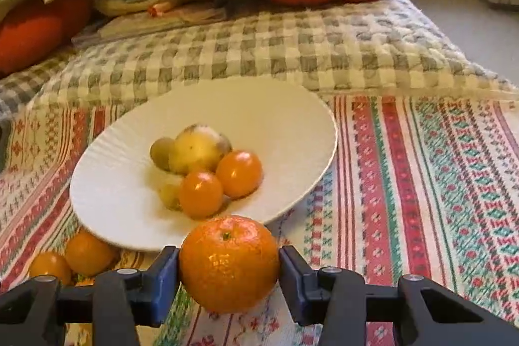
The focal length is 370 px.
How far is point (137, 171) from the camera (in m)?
0.32
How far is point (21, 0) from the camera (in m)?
0.54
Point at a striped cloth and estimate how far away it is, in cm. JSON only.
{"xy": [482, 178], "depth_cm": 25.4}
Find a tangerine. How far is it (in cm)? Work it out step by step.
Location: (229, 263)
Edge pixels: (227, 216), (231, 313)
Size in the image = sqrt((231 - 227)^2 + (313 - 216)^2) = 97 px
Actual size ≈ 3.5 cm
Depth = focal length * actual size / size in the image = 370 * 3.5 / 97 = 13.4 cm
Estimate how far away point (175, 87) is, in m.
0.39
